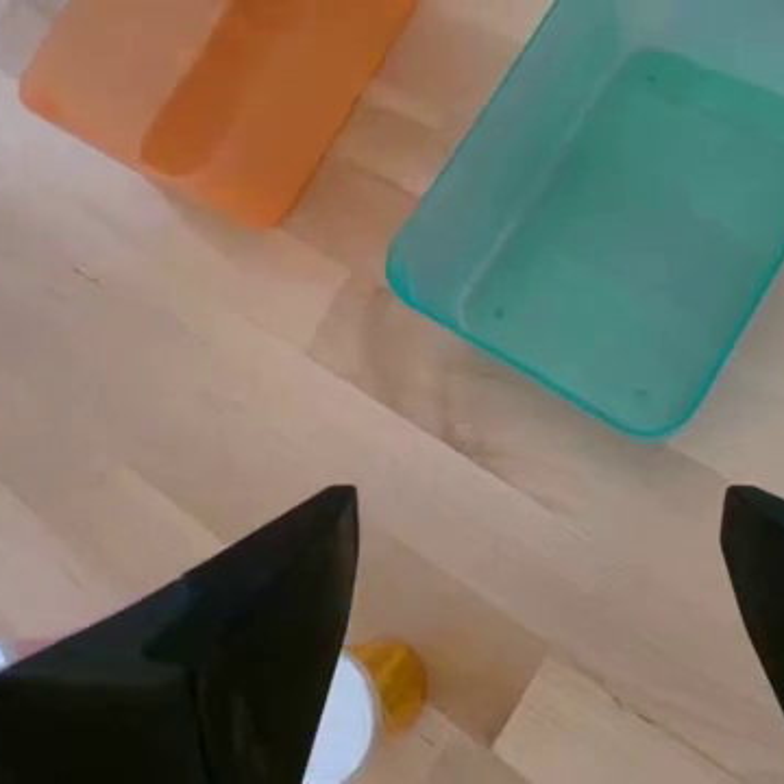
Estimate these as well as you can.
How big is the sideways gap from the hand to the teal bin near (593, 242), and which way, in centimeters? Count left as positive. -3.7
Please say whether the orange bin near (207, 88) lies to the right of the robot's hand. no
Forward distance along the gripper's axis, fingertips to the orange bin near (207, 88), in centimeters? 27.7
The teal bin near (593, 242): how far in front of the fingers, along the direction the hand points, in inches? 9.1
